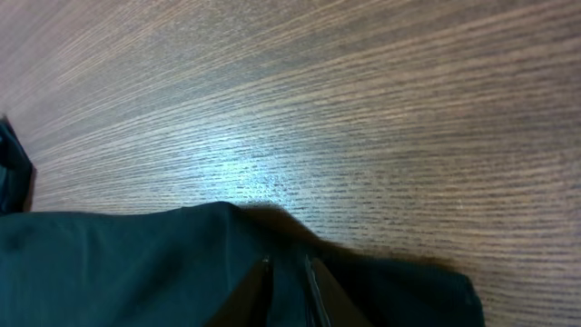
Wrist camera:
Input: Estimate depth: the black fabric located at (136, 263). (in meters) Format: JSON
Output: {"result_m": 0.17}
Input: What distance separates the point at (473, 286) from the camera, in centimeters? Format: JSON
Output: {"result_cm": 9}
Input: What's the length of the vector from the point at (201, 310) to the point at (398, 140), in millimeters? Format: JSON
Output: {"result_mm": 120}
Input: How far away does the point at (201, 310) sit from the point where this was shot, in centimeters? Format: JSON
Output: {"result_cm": 14}
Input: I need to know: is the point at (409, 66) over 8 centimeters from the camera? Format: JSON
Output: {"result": true}
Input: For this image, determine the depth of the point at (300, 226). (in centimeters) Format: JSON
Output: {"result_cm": 12}
